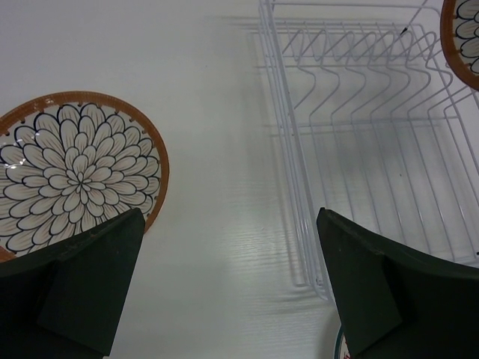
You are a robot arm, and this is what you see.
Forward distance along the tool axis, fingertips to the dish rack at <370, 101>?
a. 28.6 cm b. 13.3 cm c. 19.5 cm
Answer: a. 28.6 cm
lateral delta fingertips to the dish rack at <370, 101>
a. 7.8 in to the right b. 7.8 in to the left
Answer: a. 7.8 in to the right
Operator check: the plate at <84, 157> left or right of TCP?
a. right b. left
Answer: b. left
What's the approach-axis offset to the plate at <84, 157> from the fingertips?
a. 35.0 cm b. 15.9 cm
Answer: b. 15.9 cm
